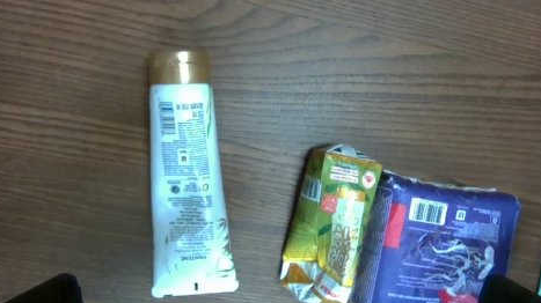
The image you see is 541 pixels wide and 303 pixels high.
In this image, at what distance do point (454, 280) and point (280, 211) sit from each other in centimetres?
16.2

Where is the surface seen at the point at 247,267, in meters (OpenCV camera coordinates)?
(-0.022, 0.109, 0.350)

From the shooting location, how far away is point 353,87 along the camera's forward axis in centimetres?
35.5

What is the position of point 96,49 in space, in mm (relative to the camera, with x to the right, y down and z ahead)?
(-148, -87, 321)

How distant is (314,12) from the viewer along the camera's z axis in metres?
0.346

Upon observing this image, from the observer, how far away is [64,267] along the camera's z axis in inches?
12.87

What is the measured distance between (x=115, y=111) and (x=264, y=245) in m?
0.180

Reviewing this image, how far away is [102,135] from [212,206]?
0.115 metres

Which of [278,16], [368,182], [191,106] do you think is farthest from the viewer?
[278,16]

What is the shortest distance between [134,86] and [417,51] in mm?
263

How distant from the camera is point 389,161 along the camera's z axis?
0.364 meters

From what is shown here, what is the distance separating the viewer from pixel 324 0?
34.7 centimetres

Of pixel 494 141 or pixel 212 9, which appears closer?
pixel 212 9

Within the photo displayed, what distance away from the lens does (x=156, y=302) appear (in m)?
0.340

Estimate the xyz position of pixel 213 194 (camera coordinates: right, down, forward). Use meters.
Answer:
(-0.047, 0.036, 0.311)

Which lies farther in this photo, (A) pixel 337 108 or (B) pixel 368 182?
(A) pixel 337 108

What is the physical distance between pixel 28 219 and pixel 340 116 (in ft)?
0.954

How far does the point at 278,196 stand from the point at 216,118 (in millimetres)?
91

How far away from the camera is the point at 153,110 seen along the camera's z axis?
0.297 meters

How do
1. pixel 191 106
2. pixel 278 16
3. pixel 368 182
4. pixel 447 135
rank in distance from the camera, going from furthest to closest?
pixel 447 135, pixel 278 16, pixel 368 182, pixel 191 106

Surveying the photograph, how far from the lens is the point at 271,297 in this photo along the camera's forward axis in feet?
1.165

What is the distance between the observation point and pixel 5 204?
0.317m

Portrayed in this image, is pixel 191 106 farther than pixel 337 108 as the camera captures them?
No
